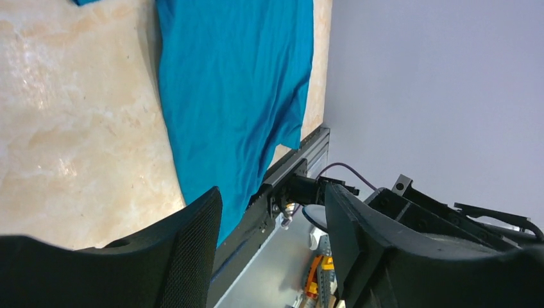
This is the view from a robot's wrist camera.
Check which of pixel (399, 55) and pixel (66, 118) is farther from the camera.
Pixel (399, 55)
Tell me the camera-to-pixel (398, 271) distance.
0.061 m
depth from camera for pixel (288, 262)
0.761 m
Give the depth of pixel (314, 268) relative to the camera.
0.953 m
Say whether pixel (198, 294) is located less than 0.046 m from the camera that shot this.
No
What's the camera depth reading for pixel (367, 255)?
0.081 m
